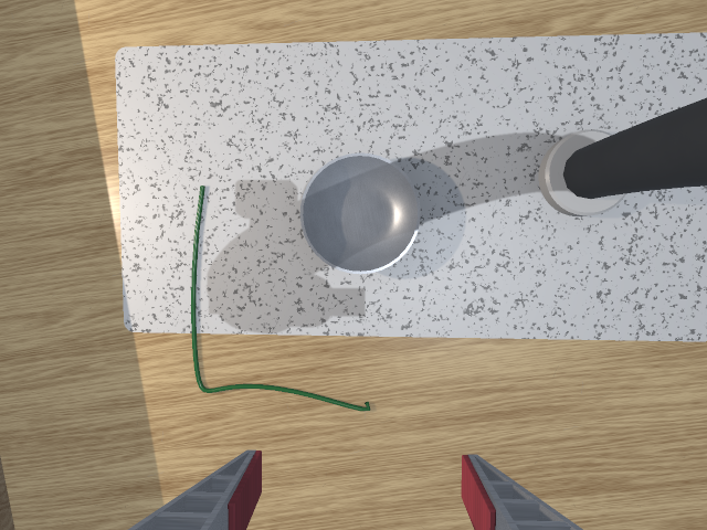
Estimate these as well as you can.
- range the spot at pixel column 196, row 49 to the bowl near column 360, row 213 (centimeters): 26.4
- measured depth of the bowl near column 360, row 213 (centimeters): 44.4
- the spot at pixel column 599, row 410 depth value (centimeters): 44.7
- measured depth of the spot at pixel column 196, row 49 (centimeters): 44.7
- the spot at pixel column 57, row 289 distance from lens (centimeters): 47.4
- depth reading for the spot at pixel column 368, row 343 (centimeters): 45.7
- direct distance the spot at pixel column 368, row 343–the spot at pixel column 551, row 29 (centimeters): 39.9
